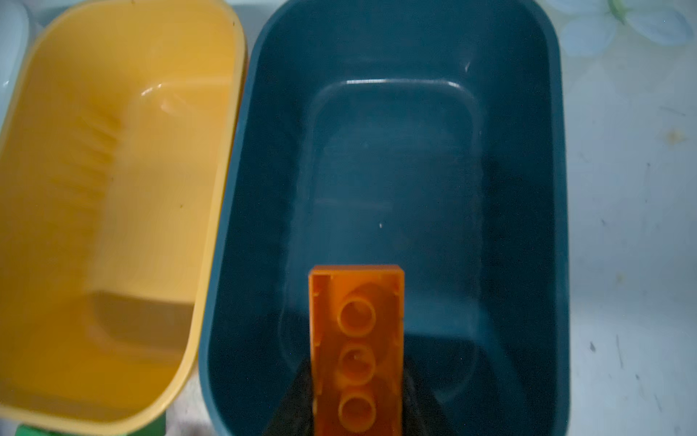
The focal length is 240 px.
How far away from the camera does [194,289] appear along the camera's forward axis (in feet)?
0.629

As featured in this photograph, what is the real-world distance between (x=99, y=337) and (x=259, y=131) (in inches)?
7.85

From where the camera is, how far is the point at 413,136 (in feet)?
0.611

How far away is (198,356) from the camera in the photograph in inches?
4.65

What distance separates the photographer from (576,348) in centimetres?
15.6

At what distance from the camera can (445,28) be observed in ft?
0.508

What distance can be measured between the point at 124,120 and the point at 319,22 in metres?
0.195

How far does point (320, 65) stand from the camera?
0.596 ft

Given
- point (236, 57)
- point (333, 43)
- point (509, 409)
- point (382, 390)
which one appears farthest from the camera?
point (333, 43)

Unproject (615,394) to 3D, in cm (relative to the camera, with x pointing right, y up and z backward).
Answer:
(16.0, -9.6, -15.0)

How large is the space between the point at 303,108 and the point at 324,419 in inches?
7.37

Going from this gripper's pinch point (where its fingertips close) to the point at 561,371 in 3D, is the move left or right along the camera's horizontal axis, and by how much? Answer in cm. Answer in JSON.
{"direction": "right", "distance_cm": 8.5}

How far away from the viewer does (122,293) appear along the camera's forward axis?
0.198 m

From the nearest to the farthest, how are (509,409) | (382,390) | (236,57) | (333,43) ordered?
1. (382,390)
2. (509,409)
3. (236,57)
4. (333,43)

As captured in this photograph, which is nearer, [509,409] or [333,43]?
[509,409]

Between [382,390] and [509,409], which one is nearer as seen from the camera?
[382,390]

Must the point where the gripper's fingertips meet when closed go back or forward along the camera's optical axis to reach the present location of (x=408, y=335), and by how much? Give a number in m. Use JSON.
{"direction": "forward", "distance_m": 0.071}

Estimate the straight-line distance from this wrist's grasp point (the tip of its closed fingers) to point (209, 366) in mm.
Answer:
73

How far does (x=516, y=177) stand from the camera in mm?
142

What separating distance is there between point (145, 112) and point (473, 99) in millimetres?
280

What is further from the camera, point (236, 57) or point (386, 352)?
point (236, 57)

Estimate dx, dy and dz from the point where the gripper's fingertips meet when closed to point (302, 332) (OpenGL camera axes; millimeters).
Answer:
(-36, -18, -79)

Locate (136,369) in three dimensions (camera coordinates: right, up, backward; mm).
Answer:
(-151, -91, -169)

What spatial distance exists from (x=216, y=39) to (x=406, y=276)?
0.704 feet

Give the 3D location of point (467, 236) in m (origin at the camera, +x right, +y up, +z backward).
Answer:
(0.078, -0.006, -0.171)

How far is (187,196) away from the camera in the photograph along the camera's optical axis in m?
0.206

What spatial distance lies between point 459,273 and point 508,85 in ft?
0.378
